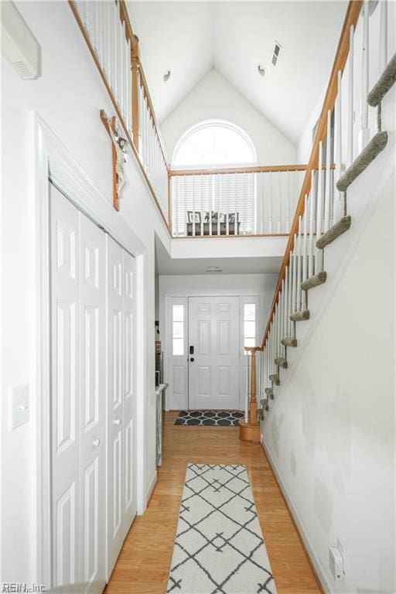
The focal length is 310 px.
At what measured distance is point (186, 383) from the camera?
5.20m

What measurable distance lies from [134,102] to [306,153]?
3.16 meters

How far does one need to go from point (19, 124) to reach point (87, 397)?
3.69 ft

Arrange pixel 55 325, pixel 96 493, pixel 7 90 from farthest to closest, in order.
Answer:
pixel 96 493 > pixel 55 325 > pixel 7 90

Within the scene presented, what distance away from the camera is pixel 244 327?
5.15 m

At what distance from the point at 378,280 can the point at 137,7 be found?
395 centimetres

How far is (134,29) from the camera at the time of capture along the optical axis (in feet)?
11.3

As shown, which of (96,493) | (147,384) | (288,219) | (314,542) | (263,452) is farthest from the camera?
(288,219)

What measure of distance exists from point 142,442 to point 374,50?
11.6ft

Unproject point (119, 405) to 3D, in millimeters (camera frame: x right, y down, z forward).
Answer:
(-485, 672, 1886)

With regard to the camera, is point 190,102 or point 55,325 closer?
point 55,325

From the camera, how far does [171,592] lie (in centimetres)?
163

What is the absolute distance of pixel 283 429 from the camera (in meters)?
2.62

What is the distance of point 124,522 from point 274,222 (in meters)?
3.87

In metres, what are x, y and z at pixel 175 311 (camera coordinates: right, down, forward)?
(-0.38, 0.25, 5.26)

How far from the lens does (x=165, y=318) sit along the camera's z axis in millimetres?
5227

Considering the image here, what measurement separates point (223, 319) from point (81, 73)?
14.0 feet

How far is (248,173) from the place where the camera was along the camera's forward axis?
4.02 m

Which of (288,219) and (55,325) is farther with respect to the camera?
(288,219)

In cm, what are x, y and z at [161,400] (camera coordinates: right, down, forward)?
(-38, 106, 312)

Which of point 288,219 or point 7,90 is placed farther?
point 288,219

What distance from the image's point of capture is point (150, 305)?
266cm

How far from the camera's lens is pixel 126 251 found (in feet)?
6.82
